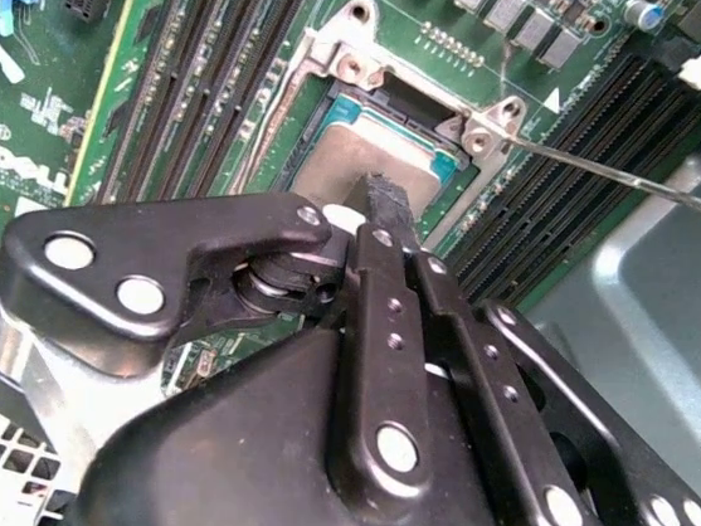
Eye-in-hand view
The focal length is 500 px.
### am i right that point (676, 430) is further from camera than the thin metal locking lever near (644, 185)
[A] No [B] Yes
B

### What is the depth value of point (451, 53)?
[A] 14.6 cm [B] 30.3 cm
A

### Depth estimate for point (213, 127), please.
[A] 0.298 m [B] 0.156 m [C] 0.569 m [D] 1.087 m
B

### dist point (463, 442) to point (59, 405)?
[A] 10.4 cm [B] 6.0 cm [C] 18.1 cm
B

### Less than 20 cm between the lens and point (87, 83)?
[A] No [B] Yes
B

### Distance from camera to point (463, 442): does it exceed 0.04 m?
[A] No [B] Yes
B

